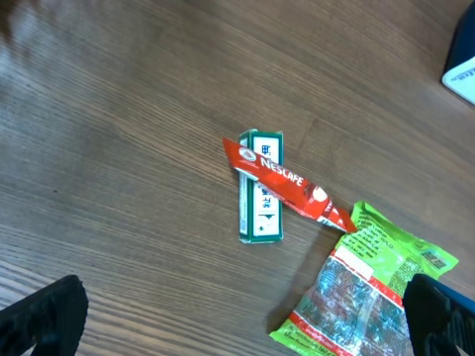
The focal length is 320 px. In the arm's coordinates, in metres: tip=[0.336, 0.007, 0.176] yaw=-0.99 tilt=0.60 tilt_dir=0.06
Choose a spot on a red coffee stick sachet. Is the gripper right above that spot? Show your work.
Red coffee stick sachet: at (300, 193)
Spot straight below the gripper: (173, 229)
Gap right in the picture ≈ 0.105 m
Gap up in the picture ≈ 0.033 m
Picture right, in the arm's axes = (cos(yaw), sin(yaw)) = (cos(-0.99), sin(-0.99)) = (0.549, -0.836)
Picture up, in the arm's axes = (-sin(yaw), cos(yaw)) = (0.836, 0.549)
Move = gap right × picture right + gap up × picture up = 0.105 × (0.549, -0.836) + 0.033 × (0.836, 0.549) = (0.085, -0.070) m
Target = tip + move = (0.336, 0.007) + (0.085, -0.070) = (0.421, -0.063) m
Distance to move = √(0.085² + (-0.070)²) = 0.110 m
Lined up (within 0.02 m)? 0.110 ≥ 0.02, so no
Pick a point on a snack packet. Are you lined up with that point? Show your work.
Snack packet: at (346, 320)
Spot straight below the gripper: (173, 229)
Gap right in the picture ≈ 0.162 m
Gap up in the picture ≈ -0.090 m
Picture right, in the arm's axes = (cos(yaw), sin(yaw)) = (cos(-0.99), sin(-0.99)) = (0.549, -0.836)
Picture up, in the arm's axes = (-sin(yaw), cos(yaw)) = (0.836, 0.549)
Move = gap right × picture right + gap up × picture up = 0.162 × (0.549, -0.836) + (-0.090) × (0.836, 0.549) = (0.014, -0.185) m
Target = tip + move = (0.336, 0.007) + (0.014, -0.185) = (0.350, -0.178) m
Distance to move = √(0.014² + (-0.185)²) = 0.186 m
Lined up (within 0.02 m)? 0.186 ≥ 0.02, so no
